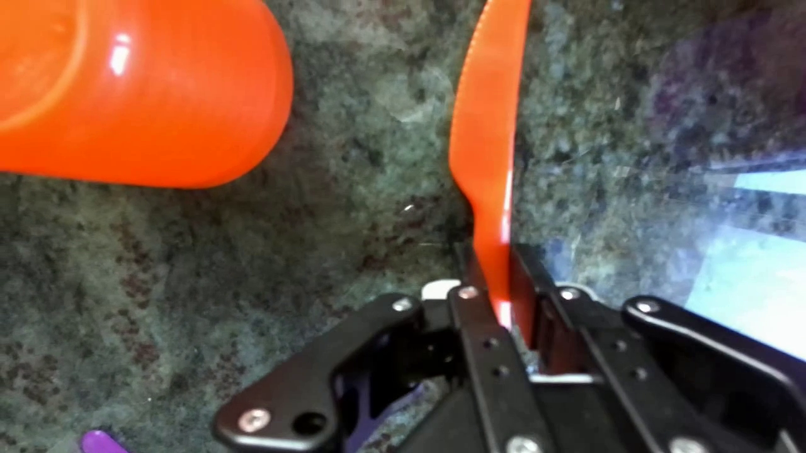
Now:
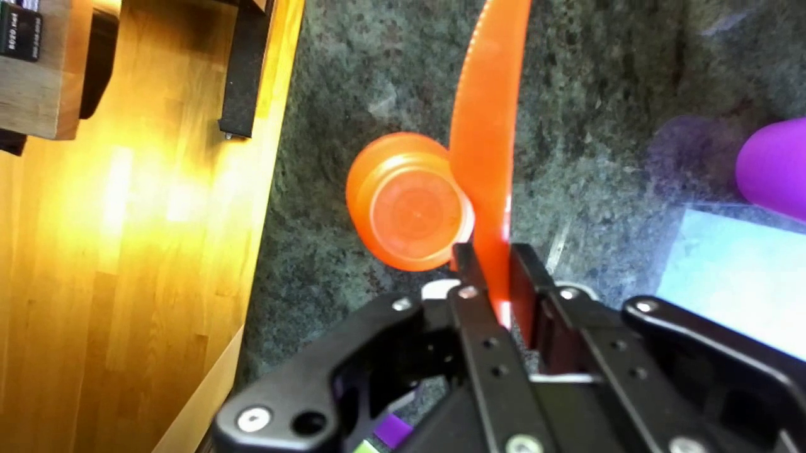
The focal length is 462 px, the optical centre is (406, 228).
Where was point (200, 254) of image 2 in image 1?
hidden
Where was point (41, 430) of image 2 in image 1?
out of view
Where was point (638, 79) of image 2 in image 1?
out of view
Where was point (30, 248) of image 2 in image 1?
out of view
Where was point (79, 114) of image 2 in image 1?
out of view
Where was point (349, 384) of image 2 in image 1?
on the gripper
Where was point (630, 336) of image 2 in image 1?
on the gripper
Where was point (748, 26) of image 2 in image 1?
out of view
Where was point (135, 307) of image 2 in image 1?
hidden
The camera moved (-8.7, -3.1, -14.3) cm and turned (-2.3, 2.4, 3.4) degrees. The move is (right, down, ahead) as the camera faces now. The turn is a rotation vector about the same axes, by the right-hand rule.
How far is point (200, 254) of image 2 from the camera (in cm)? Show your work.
Same point in image 1: hidden, so can't triangulate
Depth by eye ≈ 124.4 cm
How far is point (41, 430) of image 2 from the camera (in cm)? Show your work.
Same point in image 1: out of view, so can't triangulate
Depth by eye ≈ 132.7 cm
